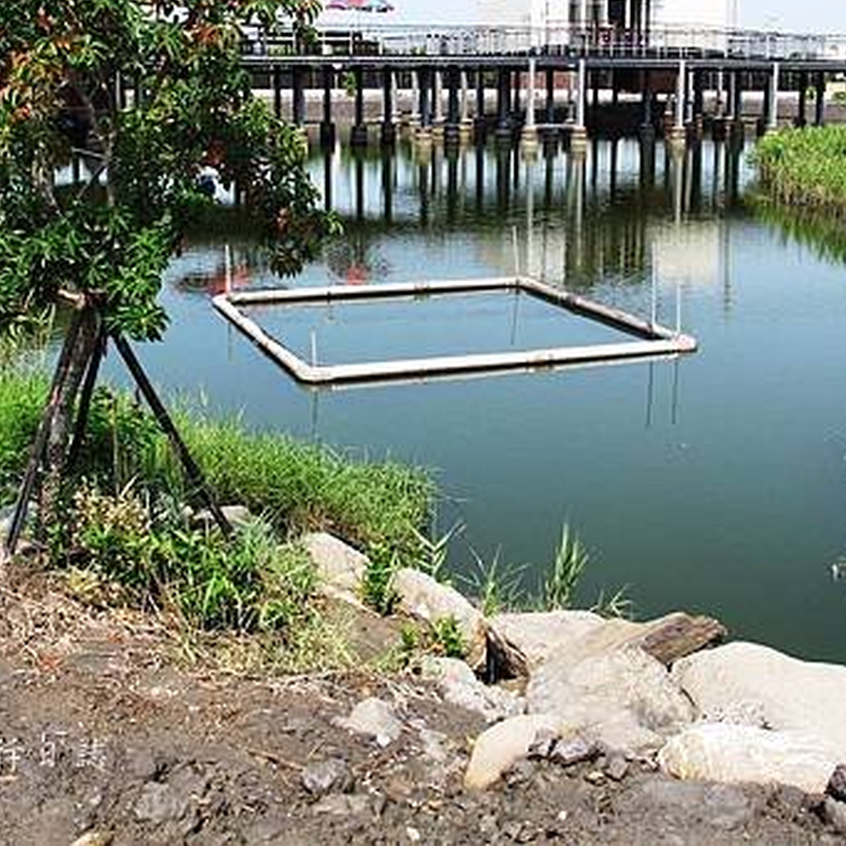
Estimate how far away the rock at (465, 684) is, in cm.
518.0
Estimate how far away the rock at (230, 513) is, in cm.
684.8
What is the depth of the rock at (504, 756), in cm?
441.4
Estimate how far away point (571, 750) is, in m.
4.414
